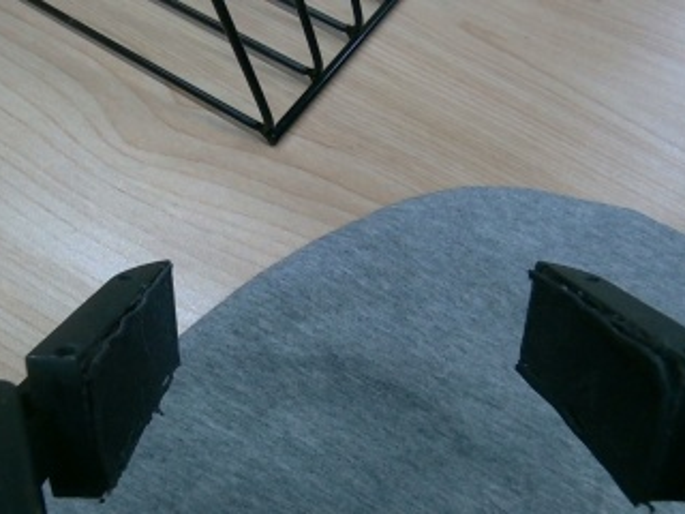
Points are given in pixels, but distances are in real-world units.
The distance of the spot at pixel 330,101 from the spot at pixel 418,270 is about 8 cm.
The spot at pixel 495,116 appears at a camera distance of 19 cm.
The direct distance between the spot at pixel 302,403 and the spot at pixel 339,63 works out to 13 cm.
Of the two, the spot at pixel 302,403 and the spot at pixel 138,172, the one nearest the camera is the spot at pixel 302,403.
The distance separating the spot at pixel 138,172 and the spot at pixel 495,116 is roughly 14 cm.
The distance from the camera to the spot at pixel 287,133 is 17 cm.
